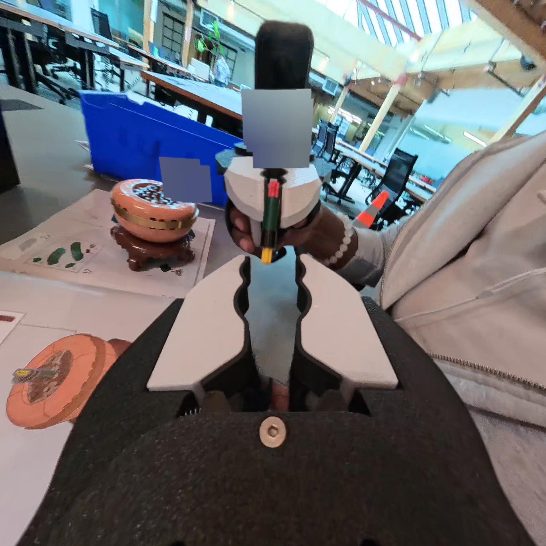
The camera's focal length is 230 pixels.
depth check: the spot at pixel (x=482, y=57) vs the spot at pixel (x=450, y=298), which is farther Looks like the spot at pixel (x=482, y=57).
What's the range from the camera to the spot at pixel (x=443, y=21)? Round it. The camera is 441cm from the spot at pixel (x=443, y=21).
How far from the camera would you say the spot at pixel (x=88, y=236) is? Round it. Approximately 26cm.
Depth of the spot at pixel (x=153, y=203) from the viewer? Round it. 22cm from the camera.
What's the depth to the spot at pixel (x=428, y=31)? Round it. 476cm.
